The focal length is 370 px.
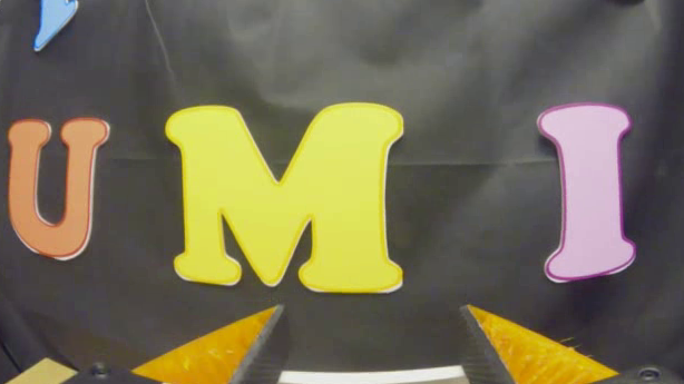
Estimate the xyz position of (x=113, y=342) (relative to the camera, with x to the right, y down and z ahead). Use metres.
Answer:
(-0.441, 0.331, 0.511)

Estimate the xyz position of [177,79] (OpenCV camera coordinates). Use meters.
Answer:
(-0.264, -0.192, 0.494)

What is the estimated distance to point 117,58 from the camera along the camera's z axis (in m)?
0.496

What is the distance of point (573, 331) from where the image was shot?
1.543 feet

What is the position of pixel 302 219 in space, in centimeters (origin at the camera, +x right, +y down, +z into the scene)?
(-5.5, 4.4, 49.0)

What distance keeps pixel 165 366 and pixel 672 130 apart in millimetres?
722

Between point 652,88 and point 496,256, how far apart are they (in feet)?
1.397

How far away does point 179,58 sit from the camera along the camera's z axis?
0.493m

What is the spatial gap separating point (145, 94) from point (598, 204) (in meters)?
0.735

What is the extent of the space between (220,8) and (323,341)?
2.025 ft

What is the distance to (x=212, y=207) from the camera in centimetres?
49.7

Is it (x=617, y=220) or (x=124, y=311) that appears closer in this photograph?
(x=617, y=220)

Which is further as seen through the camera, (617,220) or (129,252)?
(129,252)

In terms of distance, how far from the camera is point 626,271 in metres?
0.448

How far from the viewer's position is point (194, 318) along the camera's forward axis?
0.513 meters

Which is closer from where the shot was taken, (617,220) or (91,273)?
(617,220)

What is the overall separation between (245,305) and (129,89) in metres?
0.435

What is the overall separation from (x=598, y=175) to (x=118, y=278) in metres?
0.793

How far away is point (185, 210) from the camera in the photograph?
0.501 m

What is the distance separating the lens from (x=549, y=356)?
9.9 cm

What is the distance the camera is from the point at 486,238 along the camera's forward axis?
0.470 meters
